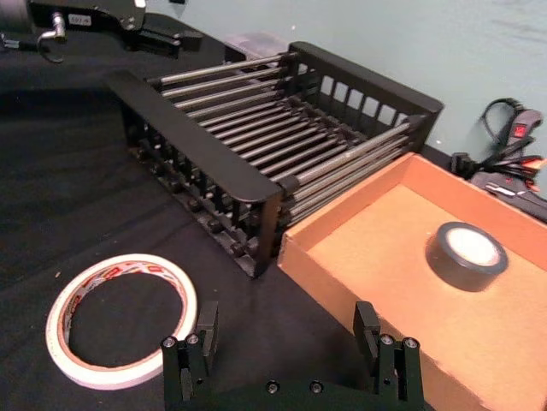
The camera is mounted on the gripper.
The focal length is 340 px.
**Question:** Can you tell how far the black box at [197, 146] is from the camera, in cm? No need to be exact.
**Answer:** about 23cm

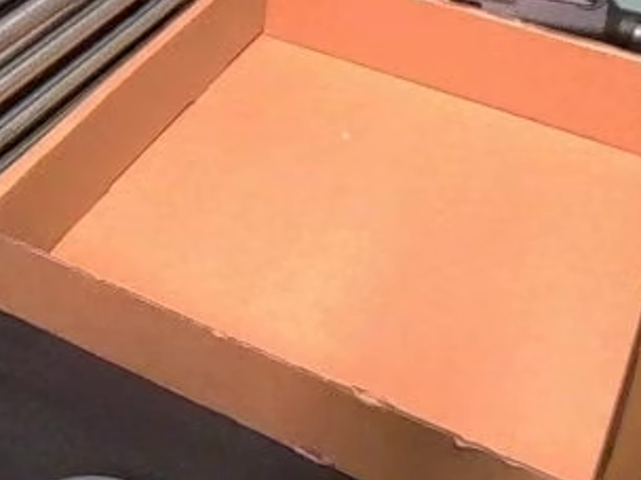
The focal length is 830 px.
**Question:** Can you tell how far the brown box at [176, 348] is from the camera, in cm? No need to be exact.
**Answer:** about 23cm

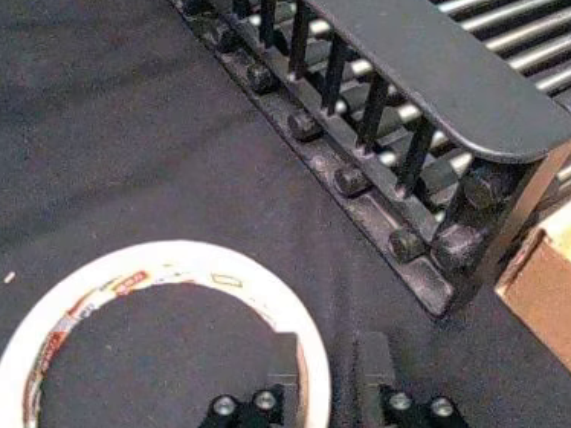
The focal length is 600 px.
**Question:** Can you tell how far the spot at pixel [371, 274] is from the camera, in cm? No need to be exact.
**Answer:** about 21cm

